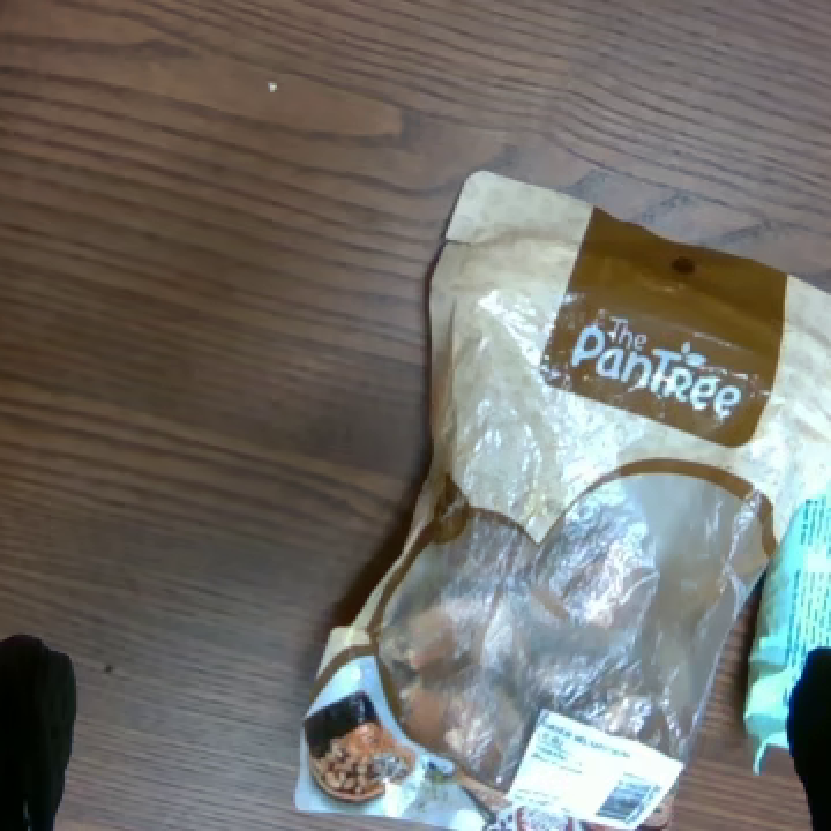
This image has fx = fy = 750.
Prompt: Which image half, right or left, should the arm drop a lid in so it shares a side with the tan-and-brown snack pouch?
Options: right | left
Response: right

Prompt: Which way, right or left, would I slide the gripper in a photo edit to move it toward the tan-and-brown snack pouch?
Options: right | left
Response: right

